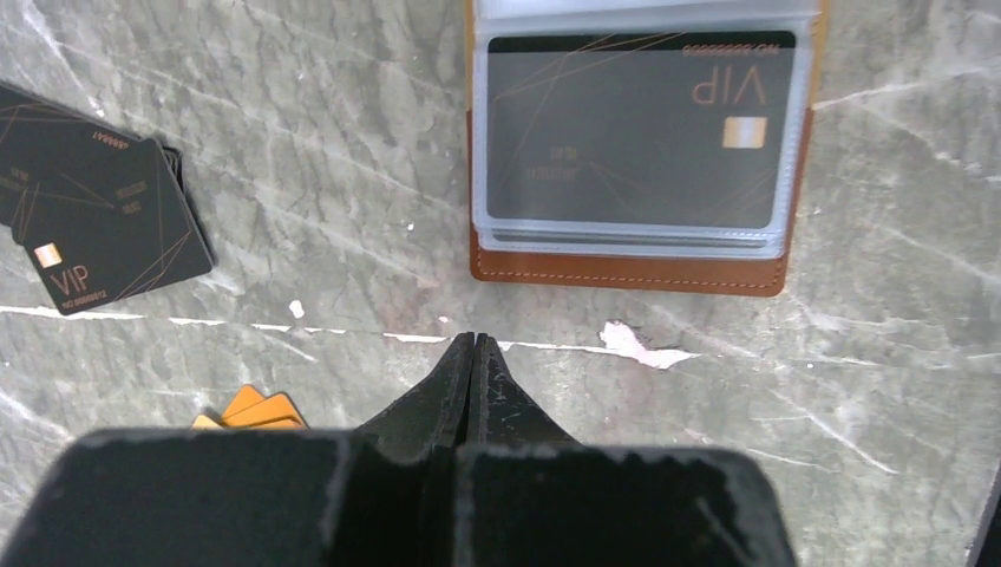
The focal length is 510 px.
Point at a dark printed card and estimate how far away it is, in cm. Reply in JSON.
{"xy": [638, 118], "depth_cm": 14.9}
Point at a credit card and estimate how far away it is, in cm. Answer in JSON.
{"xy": [105, 230], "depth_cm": 20.5}
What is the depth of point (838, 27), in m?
0.144
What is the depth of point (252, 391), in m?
0.220
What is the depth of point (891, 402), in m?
0.172
